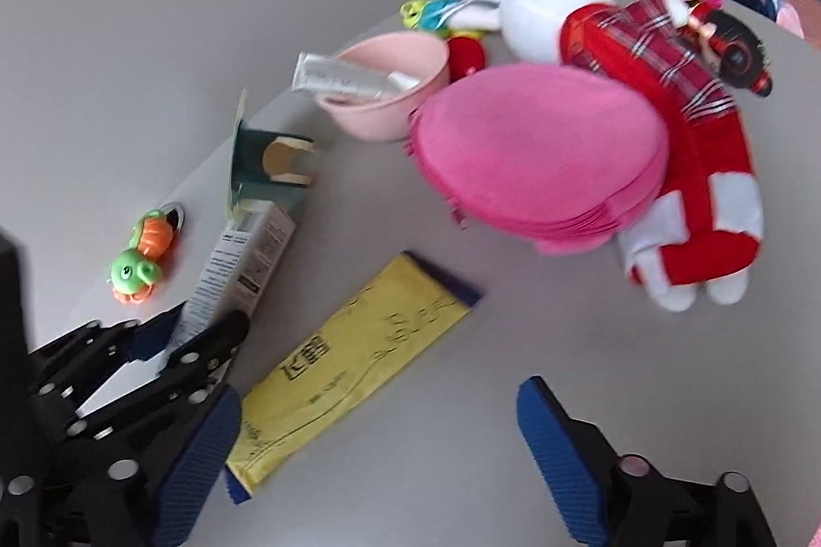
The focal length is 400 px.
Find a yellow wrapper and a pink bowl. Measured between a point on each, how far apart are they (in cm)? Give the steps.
Yellow wrapper: at (403, 310), depth ≈ 18.5 cm
Pink bowl: at (418, 54), depth ≈ 23.9 cm
Offset in the image plane ≈ 16.7 cm
Depth offset = 23.9 − 18.5 = 5.4 cm
Distance = √(offset in the image plane² + depth offset²) = √(16.7² + 5.4²) = 17.6 cm
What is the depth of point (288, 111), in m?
0.323
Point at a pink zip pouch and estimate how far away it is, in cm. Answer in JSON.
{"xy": [548, 154], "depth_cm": 14.8}
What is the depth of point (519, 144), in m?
0.157
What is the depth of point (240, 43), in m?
0.296
